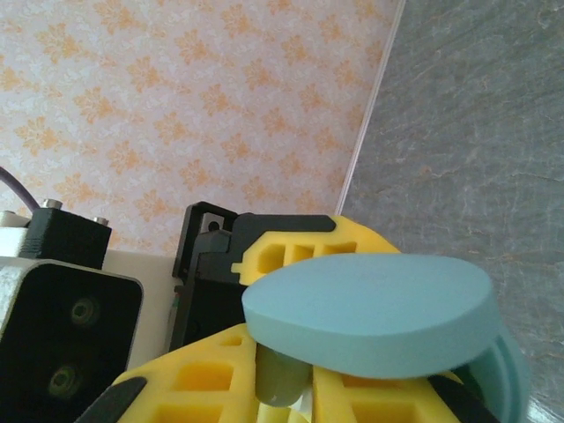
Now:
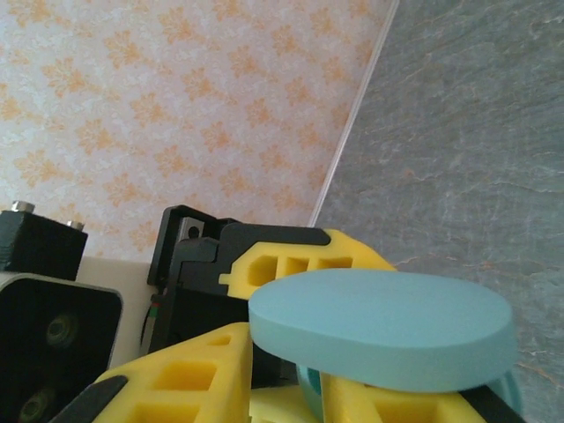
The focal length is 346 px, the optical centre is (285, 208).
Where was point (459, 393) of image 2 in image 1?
on the gripper
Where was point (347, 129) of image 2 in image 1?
[363, 131]
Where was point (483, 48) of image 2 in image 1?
[492, 41]
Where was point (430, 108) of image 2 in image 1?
[443, 105]
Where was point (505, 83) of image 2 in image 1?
[516, 74]
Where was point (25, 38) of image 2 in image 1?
[59, 73]
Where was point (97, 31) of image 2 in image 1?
[120, 60]
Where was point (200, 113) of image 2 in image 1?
[219, 127]
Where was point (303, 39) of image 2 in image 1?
[313, 46]
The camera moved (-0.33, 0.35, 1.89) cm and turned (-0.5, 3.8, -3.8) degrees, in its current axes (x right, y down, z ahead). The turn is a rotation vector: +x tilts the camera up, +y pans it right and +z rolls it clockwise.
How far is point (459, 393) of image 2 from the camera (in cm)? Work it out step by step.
Same point in image 1: it moves with the camera, so can't triangulate
Depth ≈ 5.8 cm
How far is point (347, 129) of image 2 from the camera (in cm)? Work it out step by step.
Same point in image 1: (363, 131)
Lens distortion: small
Without the rotation = (363, 131) rotated by (0.5, -3.8, 3.8) degrees = (344, 133)
Disparity in y = 133 − 129 = 4 px, too small to triangulate
Depth ≈ 68.4 cm
